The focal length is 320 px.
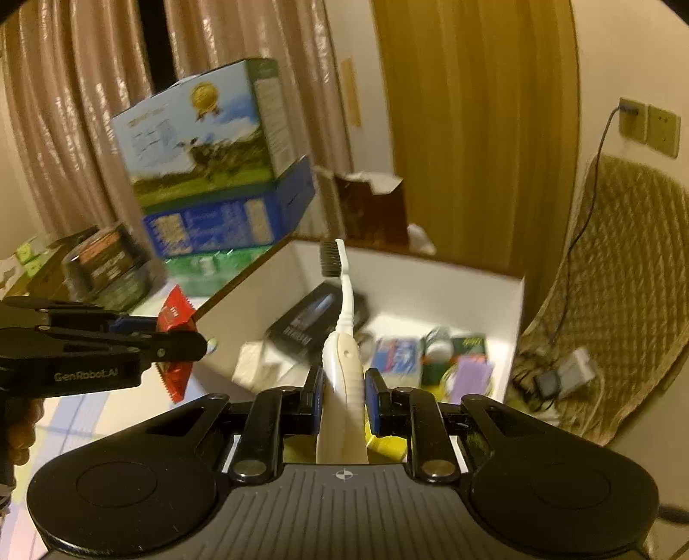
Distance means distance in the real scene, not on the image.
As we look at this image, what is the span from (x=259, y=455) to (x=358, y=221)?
1.652 feet

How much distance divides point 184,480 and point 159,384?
1.532 ft

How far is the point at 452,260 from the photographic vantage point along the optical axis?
1.190ft

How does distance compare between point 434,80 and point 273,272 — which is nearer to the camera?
point 273,272

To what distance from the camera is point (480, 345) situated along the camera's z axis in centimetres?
38.8

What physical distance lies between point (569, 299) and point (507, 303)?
0.50 m

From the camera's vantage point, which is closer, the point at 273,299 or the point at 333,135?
the point at 273,299

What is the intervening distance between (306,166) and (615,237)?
26.26 inches

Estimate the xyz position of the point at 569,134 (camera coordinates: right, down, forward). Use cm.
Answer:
(55.2, -40.0, 56.9)

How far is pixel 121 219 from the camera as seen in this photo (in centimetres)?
133.8

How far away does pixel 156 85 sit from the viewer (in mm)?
1019

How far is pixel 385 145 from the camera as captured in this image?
0.62 m

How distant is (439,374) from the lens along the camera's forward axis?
0.37 meters

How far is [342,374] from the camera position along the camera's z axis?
5.10 inches

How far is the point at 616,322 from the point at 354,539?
0.75m

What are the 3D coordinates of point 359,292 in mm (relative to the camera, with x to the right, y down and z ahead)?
(22, -9, 469)

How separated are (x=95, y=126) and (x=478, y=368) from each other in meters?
1.77

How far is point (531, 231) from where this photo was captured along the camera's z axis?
72.8cm

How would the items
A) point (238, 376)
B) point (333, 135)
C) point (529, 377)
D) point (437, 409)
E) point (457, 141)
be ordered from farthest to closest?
point (333, 135), point (529, 377), point (457, 141), point (238, 376), point (437, 409)

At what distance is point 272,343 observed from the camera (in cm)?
42.9

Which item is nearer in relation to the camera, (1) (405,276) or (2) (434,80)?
(1) (405,276)

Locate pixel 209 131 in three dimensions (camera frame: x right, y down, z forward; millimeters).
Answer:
(-188, -233, 380)

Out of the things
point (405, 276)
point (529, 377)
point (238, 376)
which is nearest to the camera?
point (238, 376)
